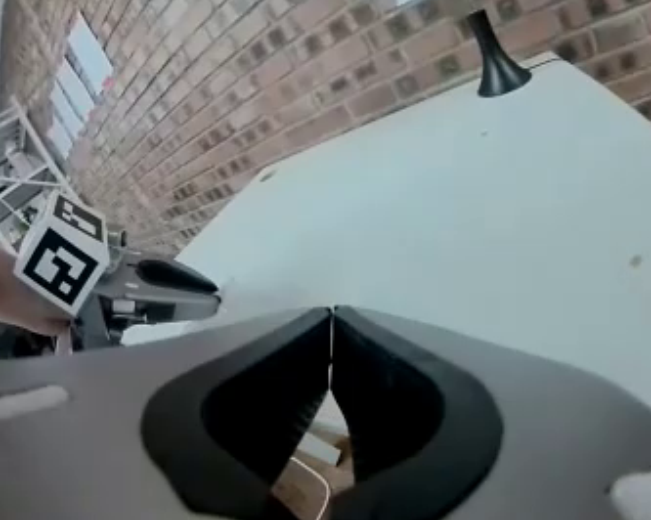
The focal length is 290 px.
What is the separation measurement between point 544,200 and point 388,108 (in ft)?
1.608

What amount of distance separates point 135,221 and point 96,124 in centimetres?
64.0

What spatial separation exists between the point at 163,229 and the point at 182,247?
0.143 meters

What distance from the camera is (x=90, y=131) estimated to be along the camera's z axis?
1.161 m

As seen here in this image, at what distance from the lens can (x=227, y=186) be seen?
39.95 inches

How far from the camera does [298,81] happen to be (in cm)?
61.9

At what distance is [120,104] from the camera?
0.931 metres

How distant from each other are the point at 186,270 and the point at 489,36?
55.0 cm

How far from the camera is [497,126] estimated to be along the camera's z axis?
0.322 m

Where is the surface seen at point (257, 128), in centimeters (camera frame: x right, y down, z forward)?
(-20.2, -36.9, 77.3)

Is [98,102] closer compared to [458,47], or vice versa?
[458,47]

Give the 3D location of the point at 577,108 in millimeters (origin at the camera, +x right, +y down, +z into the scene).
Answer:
(296, -152, 244)

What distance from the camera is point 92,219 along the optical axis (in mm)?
244

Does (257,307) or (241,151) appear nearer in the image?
(257,307)

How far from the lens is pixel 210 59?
0.652 meters

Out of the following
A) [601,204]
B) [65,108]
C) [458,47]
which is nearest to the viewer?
[601,204]

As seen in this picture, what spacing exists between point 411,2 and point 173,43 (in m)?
0.692

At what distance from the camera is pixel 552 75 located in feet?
1.043

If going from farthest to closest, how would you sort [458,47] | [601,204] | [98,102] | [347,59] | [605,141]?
1. [98,102]
2. [347,59]
3. [458,47]
4. [605,141]
5. [601,204]

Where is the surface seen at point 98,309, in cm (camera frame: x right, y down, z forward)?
(-19.5, 5.5, 23.2)

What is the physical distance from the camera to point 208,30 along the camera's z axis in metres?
0.585

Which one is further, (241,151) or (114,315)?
(241,151)

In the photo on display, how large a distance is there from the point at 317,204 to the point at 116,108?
1113 millimetres
